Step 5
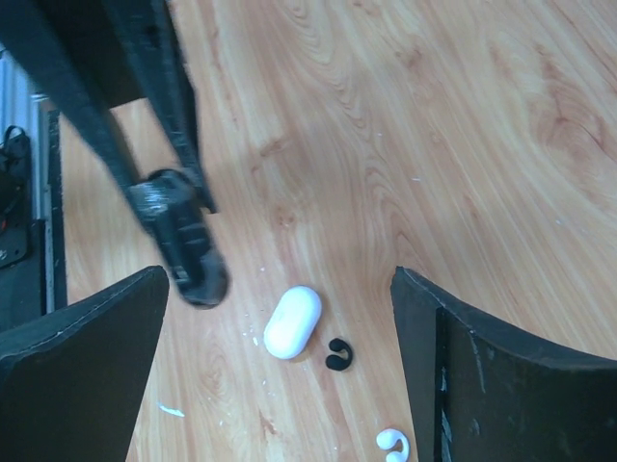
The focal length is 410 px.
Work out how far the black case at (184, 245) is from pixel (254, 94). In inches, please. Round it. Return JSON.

{"result_in": 14}

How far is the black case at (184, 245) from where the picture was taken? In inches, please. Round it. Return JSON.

{"result_in": 7}

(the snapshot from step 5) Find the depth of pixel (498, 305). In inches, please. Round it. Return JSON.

{"result_in": 14}

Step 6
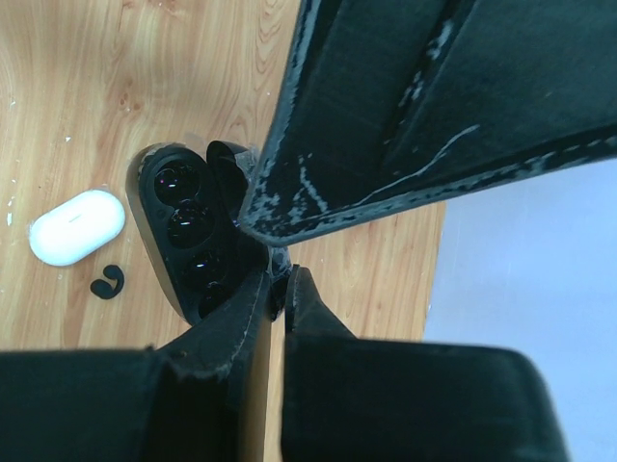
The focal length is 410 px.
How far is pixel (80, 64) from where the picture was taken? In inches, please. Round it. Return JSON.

{"result_in": 12}

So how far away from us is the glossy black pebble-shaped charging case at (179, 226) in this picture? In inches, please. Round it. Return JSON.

{"result_in": 5}

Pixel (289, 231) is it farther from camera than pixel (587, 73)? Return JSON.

{"result": true}

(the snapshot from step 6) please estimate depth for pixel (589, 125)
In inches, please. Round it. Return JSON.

{"result_in": 3}

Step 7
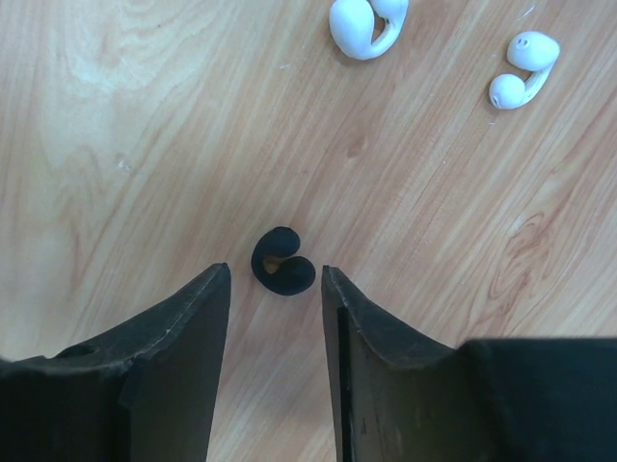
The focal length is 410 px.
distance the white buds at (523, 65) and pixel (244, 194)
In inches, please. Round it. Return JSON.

{"result_in": 4}

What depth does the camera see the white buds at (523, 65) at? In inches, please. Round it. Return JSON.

{"result_in": 6}

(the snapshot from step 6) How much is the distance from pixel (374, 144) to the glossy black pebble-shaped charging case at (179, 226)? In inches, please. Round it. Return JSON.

{"result_in": 3}

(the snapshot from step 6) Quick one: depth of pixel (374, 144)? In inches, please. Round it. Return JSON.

{"result_in": 3}

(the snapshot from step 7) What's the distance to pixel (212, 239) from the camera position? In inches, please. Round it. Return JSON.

{"result_in": 6}

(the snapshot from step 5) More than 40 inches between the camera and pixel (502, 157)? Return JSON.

{"result": false}

